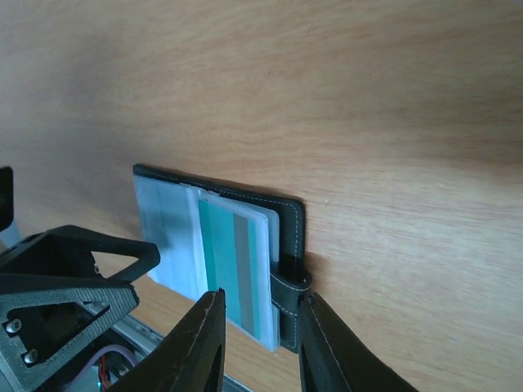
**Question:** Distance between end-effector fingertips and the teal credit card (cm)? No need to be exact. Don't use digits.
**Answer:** ten centimetres

